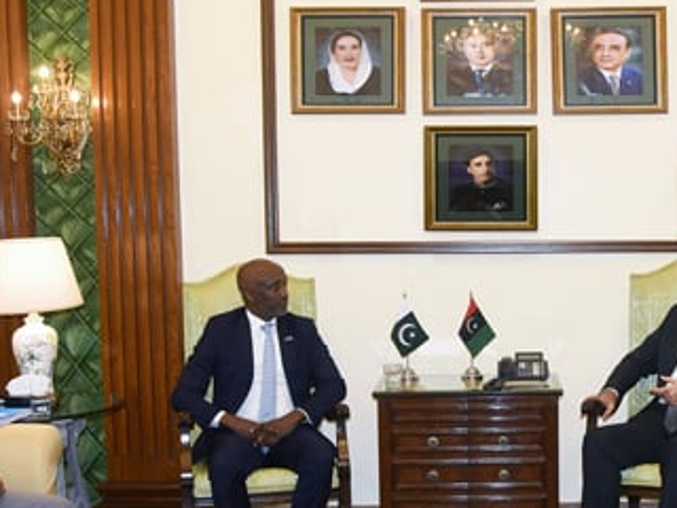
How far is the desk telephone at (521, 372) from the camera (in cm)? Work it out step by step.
Opposite edges: (485, 383), (549, 374)
Physical size across the line of sight: about 28.9 cm
Size in pixels = sqrt((549 - 485)^2 + (383 - 374)^2) = 65 px
Focal length: about 1360 px
Distance = focal length * physical size / size in pixels = 1360 * 28.9 / 65 = 604.7 cm
